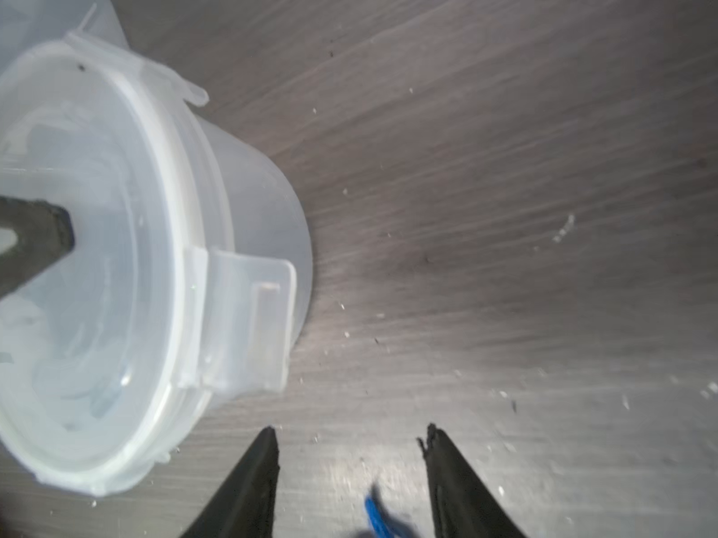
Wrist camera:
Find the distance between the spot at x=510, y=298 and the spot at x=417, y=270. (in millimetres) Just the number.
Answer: 43
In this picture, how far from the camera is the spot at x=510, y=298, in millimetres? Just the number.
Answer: 131
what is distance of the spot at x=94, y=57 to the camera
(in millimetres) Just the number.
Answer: 96
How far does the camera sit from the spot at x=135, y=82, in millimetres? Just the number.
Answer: 95
